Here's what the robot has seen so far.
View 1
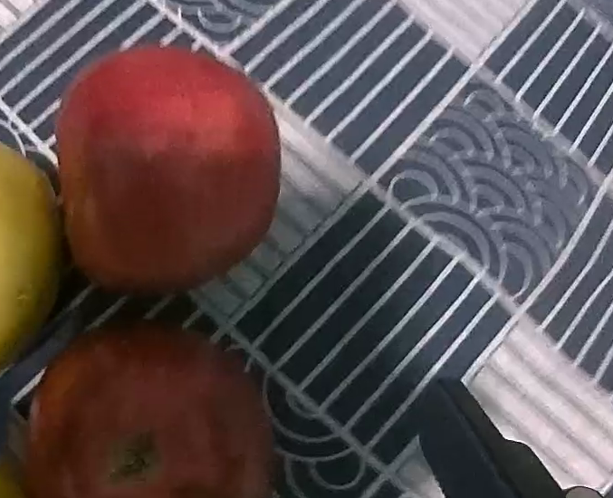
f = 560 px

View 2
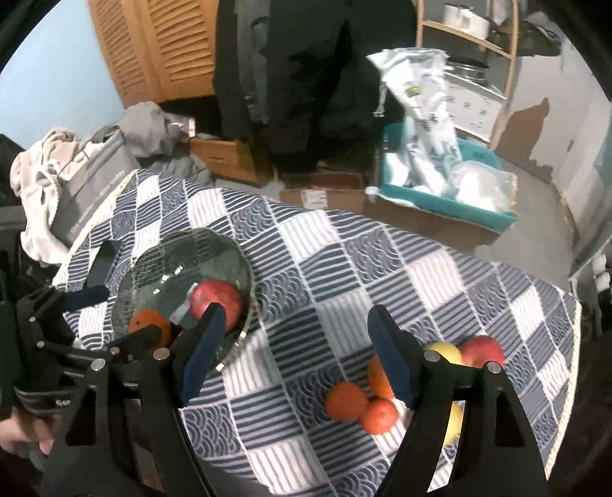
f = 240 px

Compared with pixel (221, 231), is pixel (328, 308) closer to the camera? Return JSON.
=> {"result": true}
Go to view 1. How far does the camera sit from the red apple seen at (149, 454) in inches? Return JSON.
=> {"result_in": 4.6}
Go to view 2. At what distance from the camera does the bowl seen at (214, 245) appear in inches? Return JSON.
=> {"result_in": 14.5}
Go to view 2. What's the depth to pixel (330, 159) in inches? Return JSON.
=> {"result_in": 33.1}
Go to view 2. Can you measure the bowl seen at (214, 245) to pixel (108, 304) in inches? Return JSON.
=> {"result_in": 9.9}
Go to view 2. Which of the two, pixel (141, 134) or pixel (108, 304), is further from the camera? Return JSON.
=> {"result": "pixel (141, 134)"}
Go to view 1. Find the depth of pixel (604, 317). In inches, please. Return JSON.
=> {"result_in": 7.7}
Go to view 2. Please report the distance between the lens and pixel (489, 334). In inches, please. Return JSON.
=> {"result_in": 9.9}
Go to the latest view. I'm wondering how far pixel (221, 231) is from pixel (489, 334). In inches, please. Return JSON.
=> {"result_in": 18.8}
